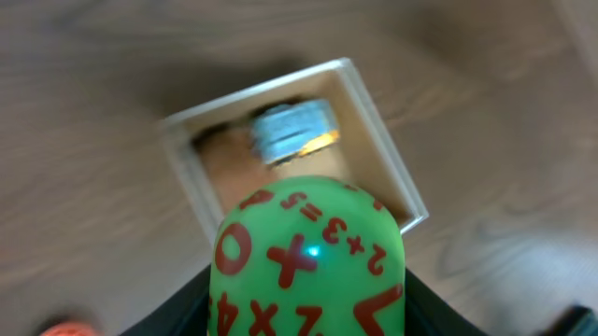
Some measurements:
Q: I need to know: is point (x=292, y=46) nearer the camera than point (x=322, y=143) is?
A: no
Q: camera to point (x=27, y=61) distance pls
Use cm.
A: 31.5
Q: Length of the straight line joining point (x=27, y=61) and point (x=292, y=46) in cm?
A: 30.0
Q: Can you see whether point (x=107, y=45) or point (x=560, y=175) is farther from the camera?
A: point (x=560, y=175)
